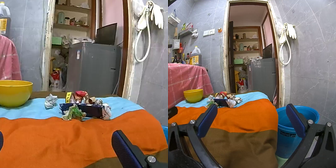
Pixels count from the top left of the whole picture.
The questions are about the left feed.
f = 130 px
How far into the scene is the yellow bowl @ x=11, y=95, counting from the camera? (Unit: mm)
301

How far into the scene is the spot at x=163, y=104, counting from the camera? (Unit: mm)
830

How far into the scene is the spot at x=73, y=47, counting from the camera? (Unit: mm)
1543

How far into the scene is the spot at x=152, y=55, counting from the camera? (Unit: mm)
963

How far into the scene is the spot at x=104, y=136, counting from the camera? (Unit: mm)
233

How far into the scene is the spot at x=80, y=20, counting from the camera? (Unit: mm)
2133

